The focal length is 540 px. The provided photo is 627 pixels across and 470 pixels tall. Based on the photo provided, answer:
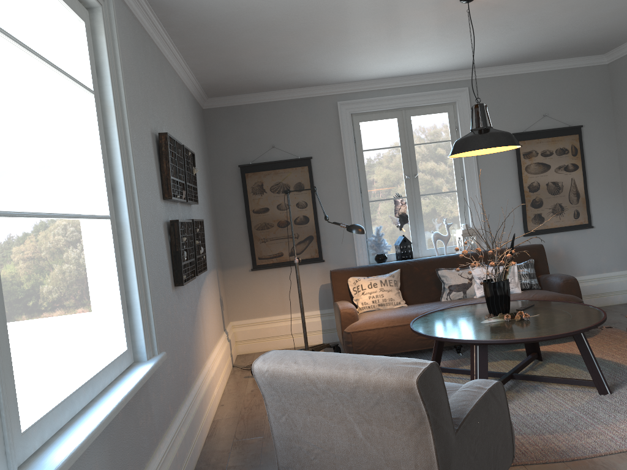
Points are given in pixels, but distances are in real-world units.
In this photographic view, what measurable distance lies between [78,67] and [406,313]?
3241mm

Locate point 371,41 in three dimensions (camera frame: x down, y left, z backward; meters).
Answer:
(-1.57, -0.48, -4.47)

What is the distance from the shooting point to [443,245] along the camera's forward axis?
5978 millimetres

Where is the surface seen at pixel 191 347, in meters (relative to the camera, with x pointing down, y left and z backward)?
(0.78, 0.82, -3.65)

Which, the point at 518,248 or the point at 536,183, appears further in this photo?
the point at 536,183

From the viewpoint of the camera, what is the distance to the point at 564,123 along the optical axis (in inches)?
235

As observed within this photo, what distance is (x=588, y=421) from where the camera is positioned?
3.07m

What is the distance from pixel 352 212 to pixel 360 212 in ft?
0.32

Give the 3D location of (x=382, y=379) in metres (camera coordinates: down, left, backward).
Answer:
(0.51, -0.24, -1.88)

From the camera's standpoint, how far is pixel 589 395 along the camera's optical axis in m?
3.45

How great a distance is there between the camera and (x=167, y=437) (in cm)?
273

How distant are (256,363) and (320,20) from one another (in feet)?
8.56

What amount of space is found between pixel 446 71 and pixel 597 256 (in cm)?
265

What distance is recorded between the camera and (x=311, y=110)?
5.84 meters

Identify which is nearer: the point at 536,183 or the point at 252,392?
the point at 252,392

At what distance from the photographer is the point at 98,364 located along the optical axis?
2589 millimetres

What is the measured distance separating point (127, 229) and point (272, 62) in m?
2.68

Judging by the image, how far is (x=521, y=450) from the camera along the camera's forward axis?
283 cm

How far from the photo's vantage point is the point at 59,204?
758 inches

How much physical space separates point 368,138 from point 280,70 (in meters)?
1.39

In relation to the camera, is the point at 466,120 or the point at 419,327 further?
the point at 466,120

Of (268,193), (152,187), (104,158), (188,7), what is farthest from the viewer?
(268,193)

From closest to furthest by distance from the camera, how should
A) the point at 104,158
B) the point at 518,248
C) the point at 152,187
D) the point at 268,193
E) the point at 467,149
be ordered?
the point at 104,158
the point at 152,187
the point at 467,149
the point at 518,248
the point at 268,193
